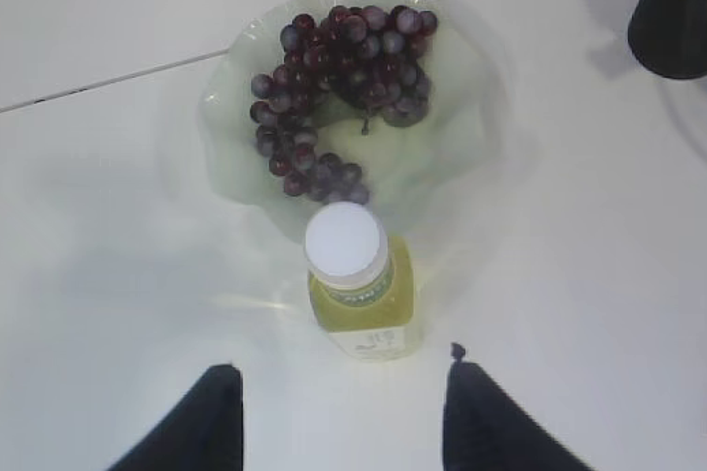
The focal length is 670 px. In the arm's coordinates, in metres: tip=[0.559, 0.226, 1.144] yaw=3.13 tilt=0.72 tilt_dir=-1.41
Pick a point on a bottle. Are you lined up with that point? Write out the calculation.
Bottle: pixel (361, 279)
Going straight down, the gripper lands at: (413, 458)
Error right in the picture ≈ -0.016 m
Error up in the picture ≈ 0.078 m
Picture right, in the arm's axes = (cos(yaw), sin(yaw)) = (cos(3.13), sin(3.13)) = (-1.000, 0.012)
Picture up, in the arm's axes = (-sin(yaw), cos(yaw)) = (-0.012, -1.000)
Move = error right × picture right + error up × picture up = -0.016 × (-1.000, 0.012) + 0.078 × (-0.012, -1.000) = (0.015, -0.078) m
Goal = tip + move = (0.559, 0.226) + (0.015, -0.078) = (0.574, 0.148) m
Length of the move = √(0.015² + (-0.078)²) = 0.079 m
Lined up (within 0.02 m)? 0.079 ≥ 0.02, so no
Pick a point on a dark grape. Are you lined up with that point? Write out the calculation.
Dark grape: pixel (296, 182)
Going straight down, the gripper lands at: (413, 458)
Error right in the picture ≈ -0.083 m
Error up in the picture ≈ 0.206 m
Picture right, in the arm's axes = (cos(yaw), sin(yaw)) = (cos(3.13), sin(3.13)) = (-1.000, 0.012)
Picture up, in the arm's axes = (-sin(yaw), cos(yaw)) = (-0.012, -1.000)
Move = error right × picture right + error up × picture up = -0.083 × (-1.000, 0.012) + 0.206 × (-0.012, -1.000) = (0.081, -0.207) m
Goal = tip + move = (0.559, 0.226) + (0.081, -0.207) = (0.640, 0.019) m
Length of the move = √(0.081² + (-0.207)²) = 0.222 m
Lined up (within 0.02 m)? 0.222 ≥ 0.02, so no
